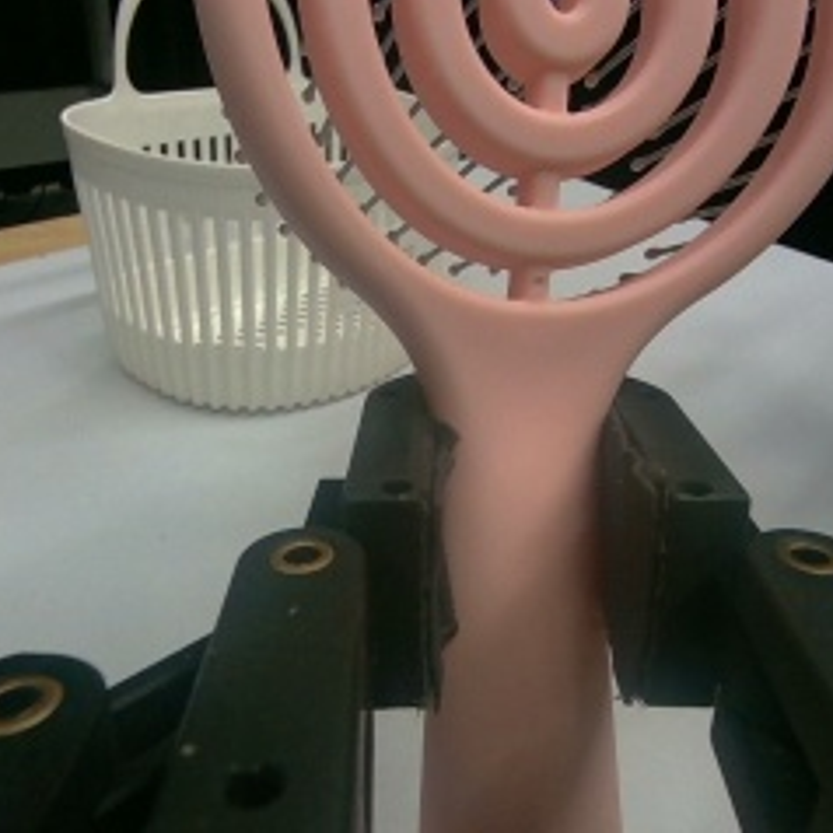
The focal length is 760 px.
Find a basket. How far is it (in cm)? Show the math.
Location: (243, 334)
Endpoints: (77, 105), (297, 404)
Size in the image = √((297 − 77)² + (404 − 105)²) = 371 px
Physical size ≈ 13.8 cm
Distance = focal length × physical size ÷ size in the image = 760 × 13.8 ÷ 371 = 28.3 cm
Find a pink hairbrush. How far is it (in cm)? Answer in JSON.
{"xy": [526, 355], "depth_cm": 7.9}
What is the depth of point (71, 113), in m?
0.28
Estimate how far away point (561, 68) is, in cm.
7.7
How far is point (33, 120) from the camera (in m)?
1.66
